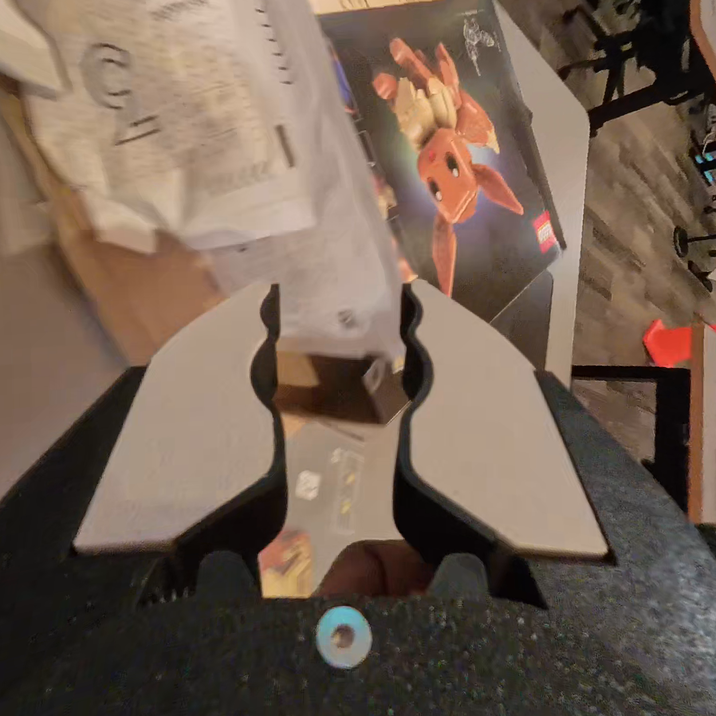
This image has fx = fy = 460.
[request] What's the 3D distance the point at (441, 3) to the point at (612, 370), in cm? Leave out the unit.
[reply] 189.9
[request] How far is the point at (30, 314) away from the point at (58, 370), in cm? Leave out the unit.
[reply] 3.1
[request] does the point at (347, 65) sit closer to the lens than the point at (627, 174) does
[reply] Yes
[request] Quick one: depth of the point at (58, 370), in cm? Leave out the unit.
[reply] 23.1
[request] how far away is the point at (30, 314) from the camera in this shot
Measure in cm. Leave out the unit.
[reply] 22.2
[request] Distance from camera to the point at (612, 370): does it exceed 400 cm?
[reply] No
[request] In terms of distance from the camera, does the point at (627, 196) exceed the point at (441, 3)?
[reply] Yes
